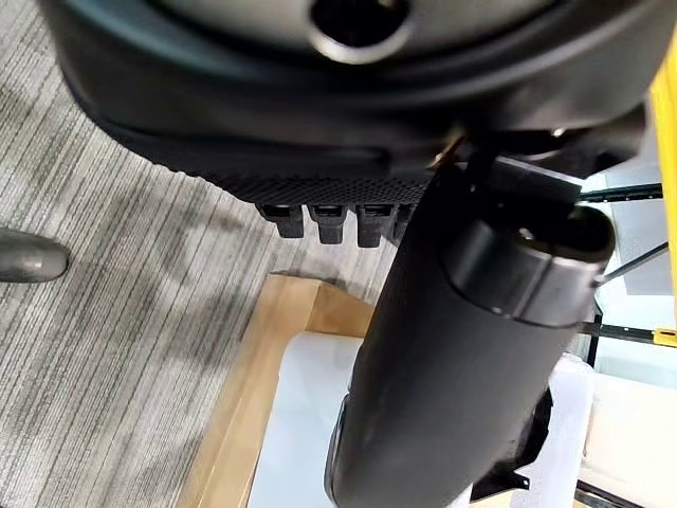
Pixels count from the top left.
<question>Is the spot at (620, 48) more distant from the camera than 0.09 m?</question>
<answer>No</answer>
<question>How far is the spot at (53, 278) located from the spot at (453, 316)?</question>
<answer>0.539 m</answer>
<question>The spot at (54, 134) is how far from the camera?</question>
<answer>0.412 m</answer>
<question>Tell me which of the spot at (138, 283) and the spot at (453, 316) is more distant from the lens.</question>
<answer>The spot at (138, 283)</answer>
